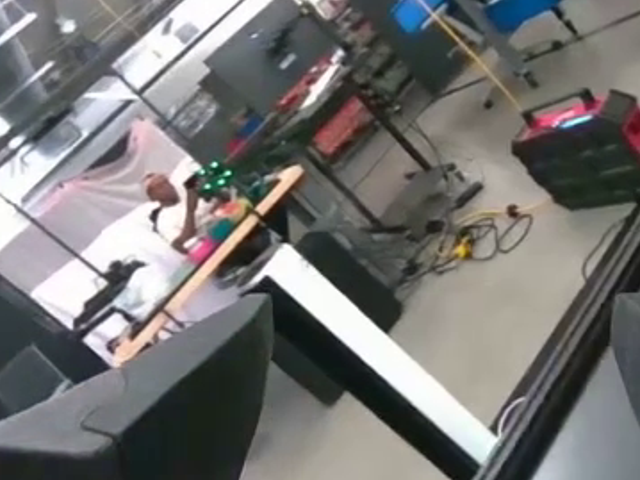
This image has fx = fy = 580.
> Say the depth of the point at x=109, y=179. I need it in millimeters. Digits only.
3660
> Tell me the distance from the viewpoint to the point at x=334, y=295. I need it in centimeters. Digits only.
136.1
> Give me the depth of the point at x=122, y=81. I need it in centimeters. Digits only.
388.0
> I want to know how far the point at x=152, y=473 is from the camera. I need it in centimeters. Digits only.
6.8
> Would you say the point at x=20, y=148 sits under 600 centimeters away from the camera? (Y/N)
Y
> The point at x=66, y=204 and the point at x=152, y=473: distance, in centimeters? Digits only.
382.0
